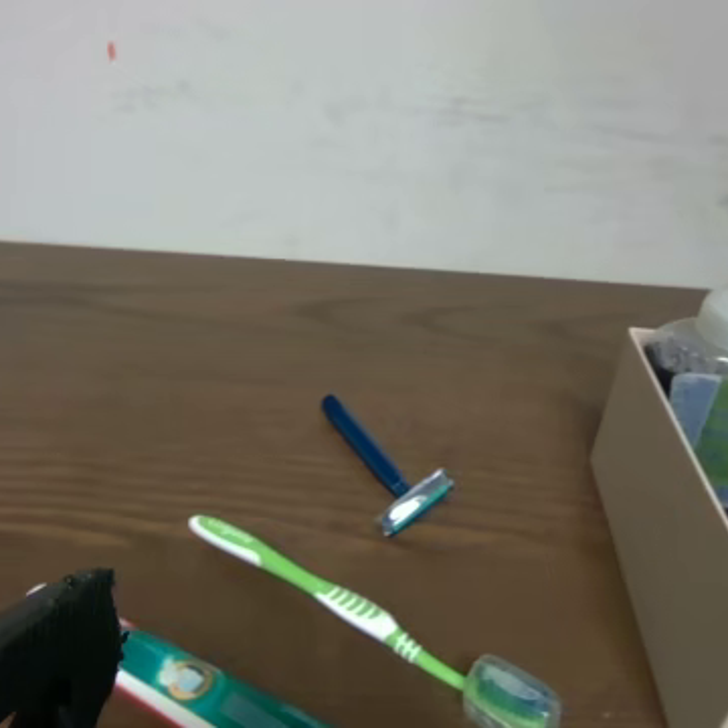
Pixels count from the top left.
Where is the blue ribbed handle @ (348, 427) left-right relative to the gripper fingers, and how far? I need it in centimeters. Left: 4.2 centimeters
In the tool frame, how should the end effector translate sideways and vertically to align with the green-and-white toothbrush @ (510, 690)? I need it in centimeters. Right: 3.4 centimeters / down: 14.2 centimeters
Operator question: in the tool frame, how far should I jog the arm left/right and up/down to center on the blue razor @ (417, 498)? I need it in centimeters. Left: 0.1 centimeters / down: 13.5 centimeters
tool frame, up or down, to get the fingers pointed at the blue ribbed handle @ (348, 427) Down
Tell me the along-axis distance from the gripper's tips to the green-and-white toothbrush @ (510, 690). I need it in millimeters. 93 millimeters
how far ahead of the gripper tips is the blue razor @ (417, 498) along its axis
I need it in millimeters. 200 millimeters
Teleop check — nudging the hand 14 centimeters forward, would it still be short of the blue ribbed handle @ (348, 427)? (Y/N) Y
